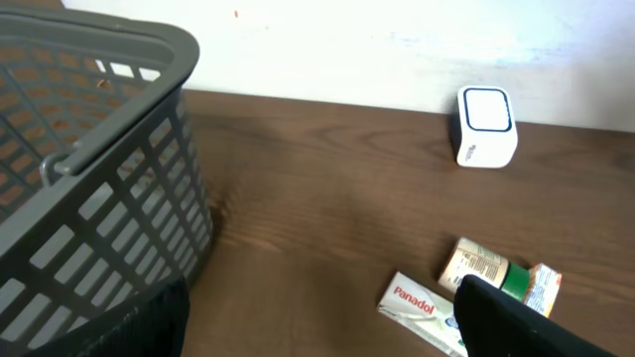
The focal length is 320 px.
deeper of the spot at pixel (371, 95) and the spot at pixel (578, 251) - The spot at pixel (371, 95).
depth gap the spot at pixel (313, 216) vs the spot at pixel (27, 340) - 28.7cm.
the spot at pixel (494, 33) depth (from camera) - 50.8cm.
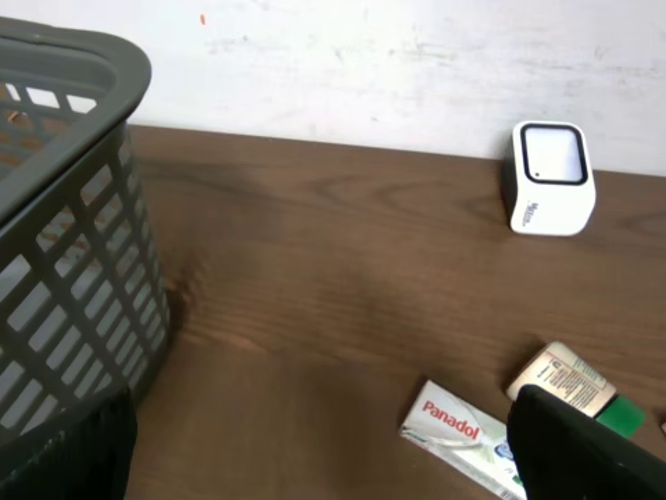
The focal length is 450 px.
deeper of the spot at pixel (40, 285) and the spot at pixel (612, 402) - The spot at pixel (612, 402).
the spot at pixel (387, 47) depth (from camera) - 54.9cm.
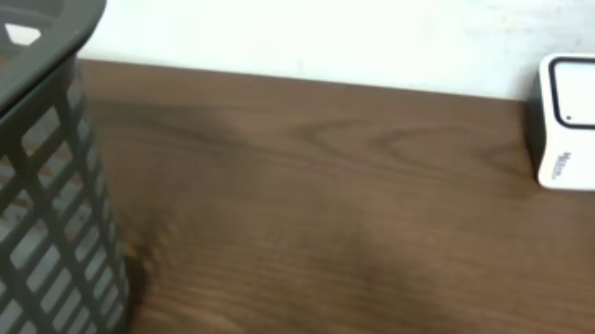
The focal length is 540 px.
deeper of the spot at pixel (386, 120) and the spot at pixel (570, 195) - The spot at pixel (386, 120).
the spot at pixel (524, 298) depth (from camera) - 44.8cm.
